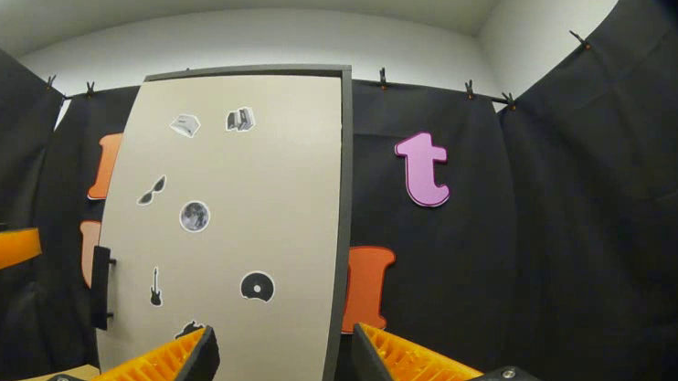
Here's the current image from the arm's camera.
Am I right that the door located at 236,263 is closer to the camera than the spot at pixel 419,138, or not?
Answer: yep
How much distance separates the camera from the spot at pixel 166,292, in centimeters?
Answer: roughly 34.2 cm
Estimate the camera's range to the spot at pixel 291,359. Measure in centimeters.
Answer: roughly 32.0 cm
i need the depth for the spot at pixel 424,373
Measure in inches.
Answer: roughly 3.7 in
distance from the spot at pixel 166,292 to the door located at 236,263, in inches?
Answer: roughly 4.8 in
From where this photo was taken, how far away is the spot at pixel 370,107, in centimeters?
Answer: roughly 112.3 cm
